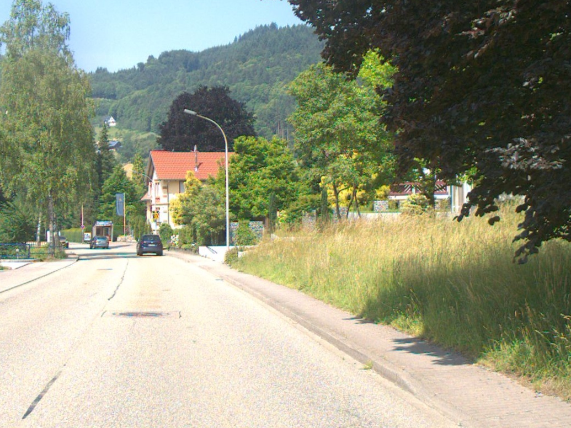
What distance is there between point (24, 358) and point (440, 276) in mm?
6983

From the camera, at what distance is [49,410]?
7.63m

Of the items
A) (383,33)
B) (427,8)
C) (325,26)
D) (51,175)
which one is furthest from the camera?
(51,175)

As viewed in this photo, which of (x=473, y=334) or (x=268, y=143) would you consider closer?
(x=473, y=334)

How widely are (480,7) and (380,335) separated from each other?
556 cm

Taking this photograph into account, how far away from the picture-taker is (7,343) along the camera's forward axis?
12.5 m

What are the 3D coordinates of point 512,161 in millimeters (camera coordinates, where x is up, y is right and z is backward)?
(410, 1851, -7536)

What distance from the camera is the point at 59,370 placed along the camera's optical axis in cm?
974

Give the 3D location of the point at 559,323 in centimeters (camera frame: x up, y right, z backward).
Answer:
(-108, 282, -949)

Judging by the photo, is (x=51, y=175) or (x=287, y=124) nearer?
(x=287, y=124)

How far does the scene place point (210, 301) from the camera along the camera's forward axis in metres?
20.5

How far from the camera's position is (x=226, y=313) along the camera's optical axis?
1748 cm

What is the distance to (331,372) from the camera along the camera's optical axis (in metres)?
9.92

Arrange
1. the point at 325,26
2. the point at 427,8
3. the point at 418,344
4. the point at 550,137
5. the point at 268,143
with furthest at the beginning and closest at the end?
the point at 268,143 > the point at 325,26 > the point at 418,344 > the point at 427,8 > the point at 550,137

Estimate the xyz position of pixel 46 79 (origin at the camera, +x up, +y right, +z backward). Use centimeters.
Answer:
(825, -1539, -5633)

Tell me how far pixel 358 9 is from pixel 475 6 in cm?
330

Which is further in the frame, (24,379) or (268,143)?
(268,143)

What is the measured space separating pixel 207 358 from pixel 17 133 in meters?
50.8

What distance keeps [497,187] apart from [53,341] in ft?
21.5

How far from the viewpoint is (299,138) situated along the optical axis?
39.6 metres

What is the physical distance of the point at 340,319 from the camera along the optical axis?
15.1 meters

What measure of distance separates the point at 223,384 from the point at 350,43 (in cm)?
497

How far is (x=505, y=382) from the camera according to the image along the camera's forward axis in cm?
886
